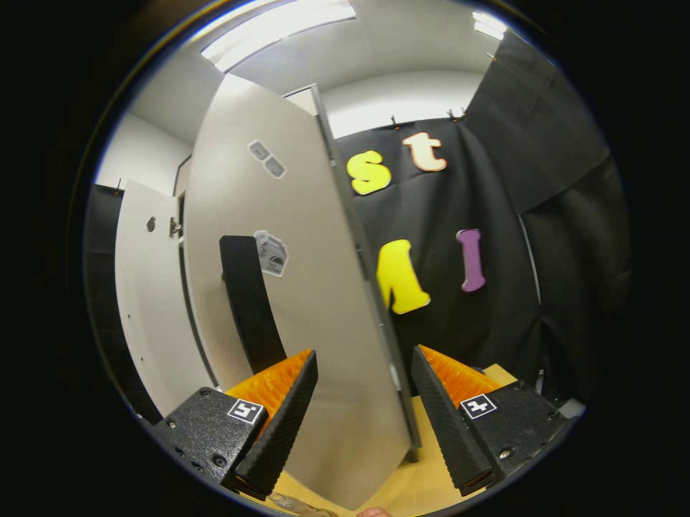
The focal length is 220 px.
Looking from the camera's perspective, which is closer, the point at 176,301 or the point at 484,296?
the point at 176,301

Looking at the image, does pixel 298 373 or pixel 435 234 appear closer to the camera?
pixel 298 373

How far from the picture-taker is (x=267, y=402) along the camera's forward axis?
7.5 cm

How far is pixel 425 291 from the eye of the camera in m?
0.765

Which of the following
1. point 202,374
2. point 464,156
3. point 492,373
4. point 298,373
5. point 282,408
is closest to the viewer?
point 282,408

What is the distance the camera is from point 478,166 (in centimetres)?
73.4

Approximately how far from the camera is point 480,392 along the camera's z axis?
0.225ft

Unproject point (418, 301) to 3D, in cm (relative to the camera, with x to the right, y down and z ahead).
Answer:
(27.2, 17.7, 76.3)

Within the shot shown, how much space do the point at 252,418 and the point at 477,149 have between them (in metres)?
1.153

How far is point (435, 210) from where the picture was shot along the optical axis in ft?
2.516

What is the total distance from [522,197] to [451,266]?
1.683 ft

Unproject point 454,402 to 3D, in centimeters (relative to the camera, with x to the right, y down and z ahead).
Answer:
(5.0, 7.4, 6.7)

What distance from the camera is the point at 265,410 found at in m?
0.064

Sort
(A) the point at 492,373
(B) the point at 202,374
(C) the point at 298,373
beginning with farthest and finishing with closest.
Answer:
(A) the point at 492,373
(B) the point at 202,374
(C) the point at 298,373

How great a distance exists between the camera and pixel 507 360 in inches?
25.94

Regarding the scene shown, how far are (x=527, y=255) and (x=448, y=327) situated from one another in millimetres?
506

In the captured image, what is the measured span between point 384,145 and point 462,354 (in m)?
1.076

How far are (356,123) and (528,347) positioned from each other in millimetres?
1494

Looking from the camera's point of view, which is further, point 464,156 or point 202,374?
point 464,156

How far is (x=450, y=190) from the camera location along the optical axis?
761 mm

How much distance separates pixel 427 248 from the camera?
771mm

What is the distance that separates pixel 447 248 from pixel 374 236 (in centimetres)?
28.5

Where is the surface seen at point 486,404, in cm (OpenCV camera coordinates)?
(5.9, 6.8, 5.3)
